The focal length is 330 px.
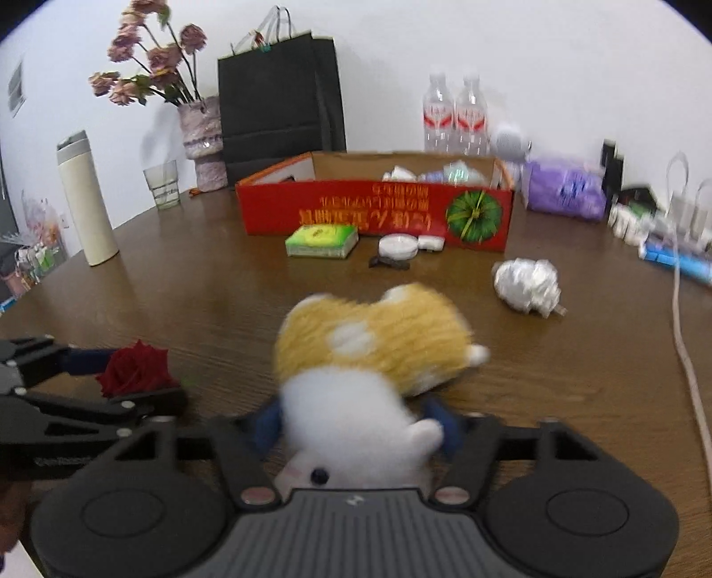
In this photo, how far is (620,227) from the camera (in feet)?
1.199

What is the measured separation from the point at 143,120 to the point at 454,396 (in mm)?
1157

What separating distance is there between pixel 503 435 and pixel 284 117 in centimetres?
66.5

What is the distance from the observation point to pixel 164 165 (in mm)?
601

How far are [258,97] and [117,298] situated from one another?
0.492 metres

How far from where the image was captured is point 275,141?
590 mm

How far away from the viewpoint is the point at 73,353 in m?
0.160

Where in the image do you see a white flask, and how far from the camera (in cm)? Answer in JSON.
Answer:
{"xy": [84, 200], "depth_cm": 36.0}

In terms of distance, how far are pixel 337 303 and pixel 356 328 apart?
0.63 inches

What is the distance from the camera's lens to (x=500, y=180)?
37.5 centimetres

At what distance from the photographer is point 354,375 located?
0.407ft

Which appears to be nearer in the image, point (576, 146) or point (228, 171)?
point (576, 146)

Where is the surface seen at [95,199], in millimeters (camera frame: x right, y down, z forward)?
(-414, -192, 379)

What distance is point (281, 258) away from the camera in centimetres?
34.6

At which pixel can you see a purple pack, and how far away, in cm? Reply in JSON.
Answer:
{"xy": [563, 189], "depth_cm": 40.4}

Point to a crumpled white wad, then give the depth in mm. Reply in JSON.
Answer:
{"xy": [527, 282], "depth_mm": 215}

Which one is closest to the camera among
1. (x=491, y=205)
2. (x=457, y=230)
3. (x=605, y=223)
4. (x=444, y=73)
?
(x=491, y=205)

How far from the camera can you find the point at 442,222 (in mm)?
326

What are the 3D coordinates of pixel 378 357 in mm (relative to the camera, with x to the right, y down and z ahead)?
(9, 15, 129)

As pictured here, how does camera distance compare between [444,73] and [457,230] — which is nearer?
[457,230]
